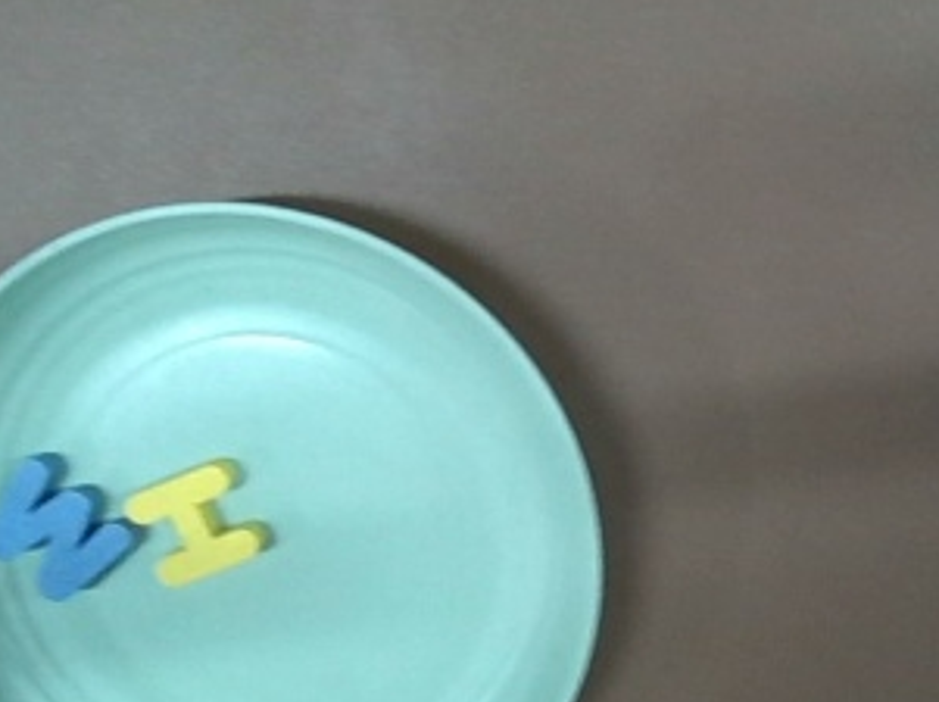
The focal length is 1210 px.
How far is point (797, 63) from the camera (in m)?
0.33
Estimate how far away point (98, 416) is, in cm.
34.8
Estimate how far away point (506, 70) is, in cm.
33.4
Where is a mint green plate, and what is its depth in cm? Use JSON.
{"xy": [379, 675], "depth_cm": 36.1}
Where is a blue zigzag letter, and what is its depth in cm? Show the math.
Pixel: (32, 519)
Endpoints: (7, 488), (99, 577)
Apparent size = √((99 - 7)² + (577 - 488)²) = 128 px
Actual size ≈ 3.7 cm
Depth = focal length × actual size / apparent size = 1210 × 3.7 / 128 = 35.0 cm
